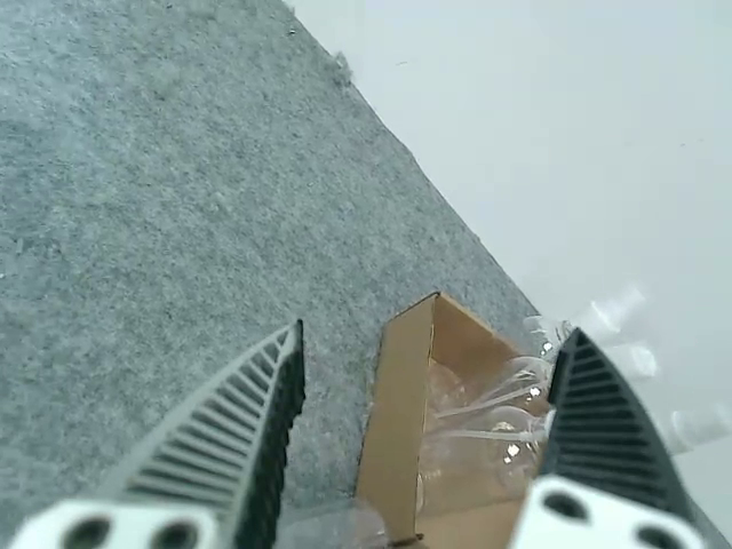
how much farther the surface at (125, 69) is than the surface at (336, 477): 4.0 centimeters.
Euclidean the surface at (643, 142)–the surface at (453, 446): 29.7 centimeters.
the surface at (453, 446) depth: 30.5 centimeters.
